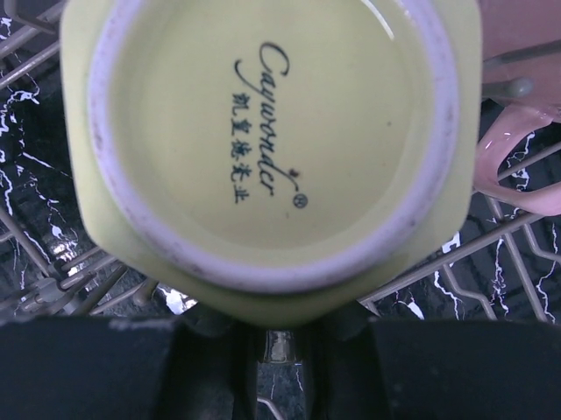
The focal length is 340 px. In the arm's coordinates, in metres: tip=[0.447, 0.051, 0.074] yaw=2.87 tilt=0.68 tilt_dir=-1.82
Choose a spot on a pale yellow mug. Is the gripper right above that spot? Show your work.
Pale yellow mug: at (272, 140)
Spot straight below the gripper: (279, 258)
Offset right in the picture ≈ 0.001 m
Offset up in the picture ≈ 0.048 m
Picture right, in the arm's axes = (cos(yaw), sin(yaw)) = (cos(2.87), sin(2.87)) = (-0.963, 0.268)
Picture up, in the arm's axes = (-sin(yaw), cos(yaw)) = (-0.268, -0.963)
Move = offset right * picture right + offset up * picture up = 0.001 * (-0.963, 0.268) + 0.048 * (-0.268, -0.963) = (-0.014, -0.046) m
New position = tip + move = (0.447, 0.051) + (-0.014, -0.046) = (0.433, 0.005) m
Distance to move = sqrt((-0.014)^2 + (-0.046)^2) = 0.048 m
Lined up (within 0.02 m)? 0.048 >= 0.02, so no
